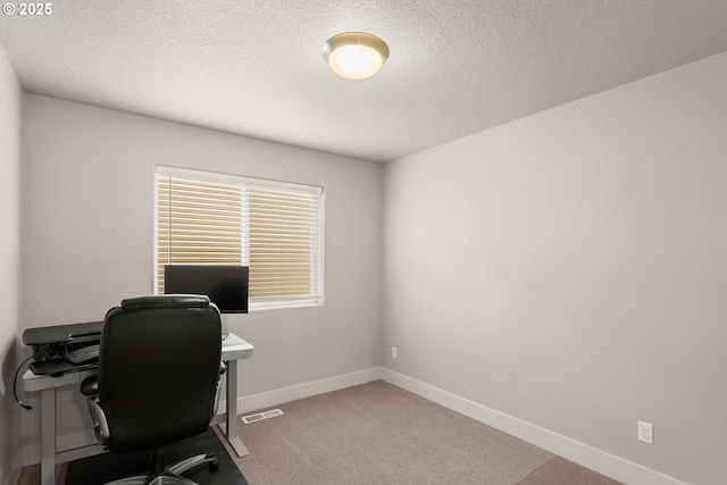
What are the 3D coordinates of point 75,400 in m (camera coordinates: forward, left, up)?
(2.68, 2.03, -1.12)

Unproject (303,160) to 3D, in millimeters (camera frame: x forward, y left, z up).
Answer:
(3893, 611, 839)

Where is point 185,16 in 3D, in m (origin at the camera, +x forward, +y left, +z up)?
(1.79, 0.84, 1.07)

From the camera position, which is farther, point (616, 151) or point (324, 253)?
point (324, 253)

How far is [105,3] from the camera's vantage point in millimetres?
1701

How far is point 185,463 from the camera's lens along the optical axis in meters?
2.40

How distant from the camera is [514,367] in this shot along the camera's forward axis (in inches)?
121

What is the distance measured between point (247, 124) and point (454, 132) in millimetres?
1823

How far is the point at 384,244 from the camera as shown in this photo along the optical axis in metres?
4.45

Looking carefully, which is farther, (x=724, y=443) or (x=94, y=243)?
(x=94, y=243)

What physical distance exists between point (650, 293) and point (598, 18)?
162 centimetres

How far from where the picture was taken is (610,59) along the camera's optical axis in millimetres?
2160

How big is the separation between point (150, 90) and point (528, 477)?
357cm

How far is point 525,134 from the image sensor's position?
10.0ft

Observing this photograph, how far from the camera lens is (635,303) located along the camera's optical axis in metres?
2.41

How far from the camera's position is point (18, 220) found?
8.02 ft

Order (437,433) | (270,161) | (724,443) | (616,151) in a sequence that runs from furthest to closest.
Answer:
(270,161)
(437,433)
(616,151)
(724,443)

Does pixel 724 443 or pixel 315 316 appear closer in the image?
pixel 724 443

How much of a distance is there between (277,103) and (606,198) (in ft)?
7.83

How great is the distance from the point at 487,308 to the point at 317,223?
6.27ft

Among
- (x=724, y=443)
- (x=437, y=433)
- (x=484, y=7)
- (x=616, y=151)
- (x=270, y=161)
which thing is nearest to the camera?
(x=484, y=7)

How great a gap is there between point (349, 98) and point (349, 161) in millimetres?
1539

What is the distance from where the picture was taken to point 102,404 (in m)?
1.82
